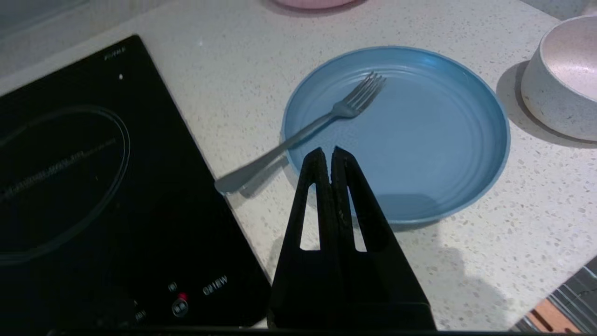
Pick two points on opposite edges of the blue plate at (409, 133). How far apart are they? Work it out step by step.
True size ≈ 19.4 cm
Edges: (306, 77), (495, 181)
Size in the image = √((495 - 306)² + (181 - 77)²) = 216 px
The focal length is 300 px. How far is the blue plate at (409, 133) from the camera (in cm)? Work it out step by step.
Distance from the camera = focal length × true size / size in the image = 300 × 19.4 / 216 = 26.9 cm
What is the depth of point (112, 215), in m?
0.278
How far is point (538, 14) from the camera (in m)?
0.346
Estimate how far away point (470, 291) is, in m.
0.224
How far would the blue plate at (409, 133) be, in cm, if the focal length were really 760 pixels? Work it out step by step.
Distance from the camera = focal length × true size / size in the image = 760 × 19.4 / 216 = 68.3 cm
